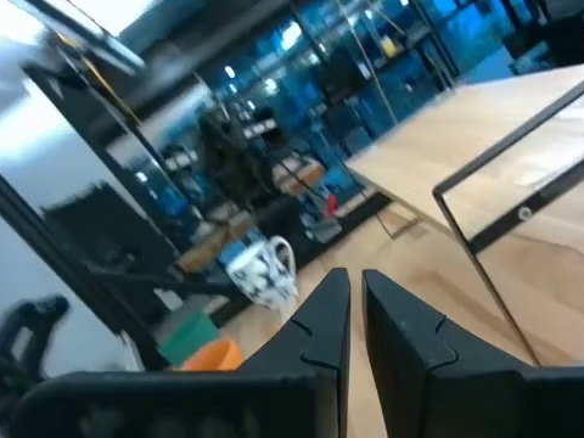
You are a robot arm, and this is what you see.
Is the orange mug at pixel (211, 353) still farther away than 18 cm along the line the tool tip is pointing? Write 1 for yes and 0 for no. 1
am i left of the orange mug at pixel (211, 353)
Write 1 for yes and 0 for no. 0
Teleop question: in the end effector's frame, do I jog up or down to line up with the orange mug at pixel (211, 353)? down
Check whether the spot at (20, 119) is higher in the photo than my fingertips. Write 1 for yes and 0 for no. 1
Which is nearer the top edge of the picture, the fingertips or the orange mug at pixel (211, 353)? the fingertips
